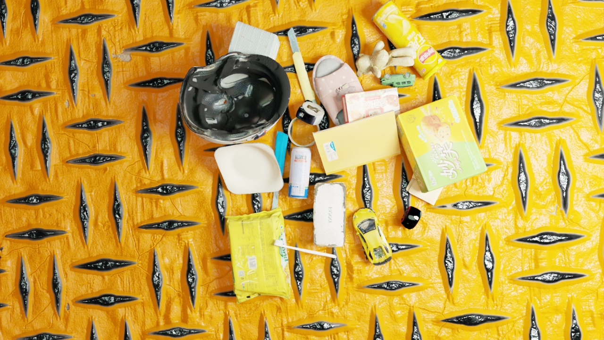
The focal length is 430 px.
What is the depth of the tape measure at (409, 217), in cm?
111.9
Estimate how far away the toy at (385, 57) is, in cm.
109.9
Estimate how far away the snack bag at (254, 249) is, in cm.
115.3
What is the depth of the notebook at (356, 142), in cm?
110.8
